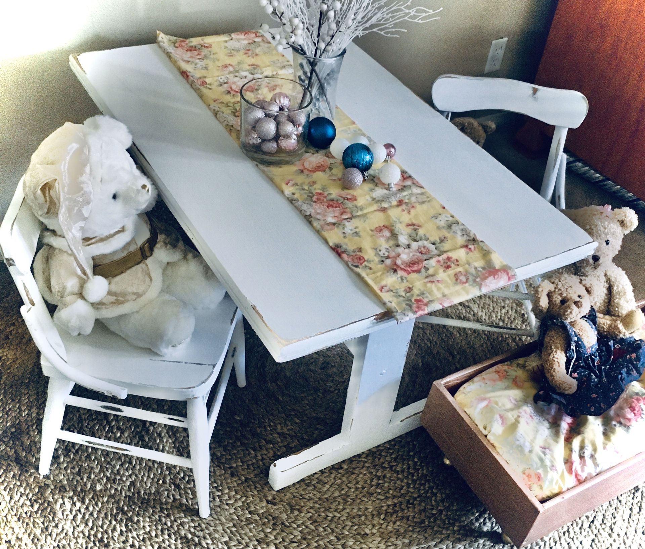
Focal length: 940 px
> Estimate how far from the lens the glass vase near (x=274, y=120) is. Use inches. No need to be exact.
68in or so.
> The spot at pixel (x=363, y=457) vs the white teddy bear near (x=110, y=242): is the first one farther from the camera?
yes
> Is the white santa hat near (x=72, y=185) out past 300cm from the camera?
no
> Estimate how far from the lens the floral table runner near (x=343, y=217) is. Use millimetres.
Approximately 1692mm.
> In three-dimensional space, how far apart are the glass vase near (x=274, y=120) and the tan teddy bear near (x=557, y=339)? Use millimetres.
My estimate is 716mm.
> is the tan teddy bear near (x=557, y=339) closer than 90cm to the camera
no
